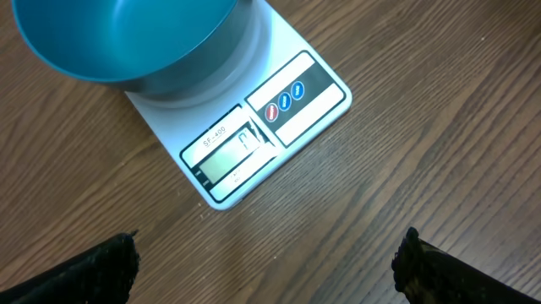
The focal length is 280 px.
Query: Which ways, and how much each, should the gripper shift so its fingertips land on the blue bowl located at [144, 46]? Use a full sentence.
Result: My fingers reach the blue bowl located at [144, 46] once I move 0.110 metres to the left, 0.051 metres up and 0.181 metres forward.
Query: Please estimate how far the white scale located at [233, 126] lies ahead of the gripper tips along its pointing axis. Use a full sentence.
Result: Ignoring sideways offset, the white scale located at [233, 126] is ahead of the fingertips along the tool axis by 0.147 metres.
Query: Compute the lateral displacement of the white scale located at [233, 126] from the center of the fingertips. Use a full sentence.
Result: Laterally, the white scale located at [233, 126] lies away from the gripper tips by 0.031 metres to the left.
